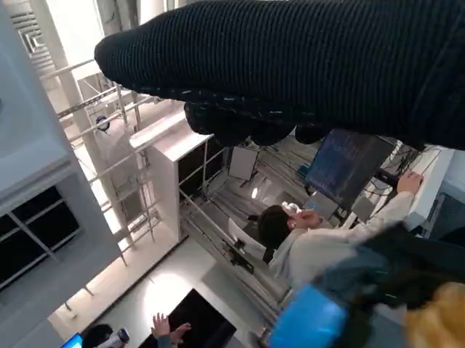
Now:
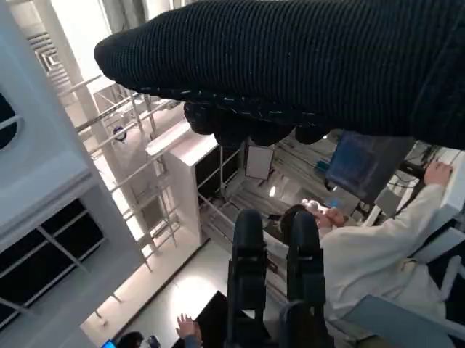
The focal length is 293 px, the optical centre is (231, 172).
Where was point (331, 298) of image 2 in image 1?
[299, 297]
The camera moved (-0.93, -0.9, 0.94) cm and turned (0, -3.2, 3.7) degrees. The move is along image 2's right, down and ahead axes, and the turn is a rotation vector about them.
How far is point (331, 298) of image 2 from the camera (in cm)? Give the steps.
In image 1: (299, 297)
Lens distortion: small
With the camera's turn undone = (299, 297) rotated by (0, 3.2, -3.7) degrees = (325, 294)
Shift in x = 325 - 331 = -6 px, too small to triangulate
Depth ≈ 92.0 cm
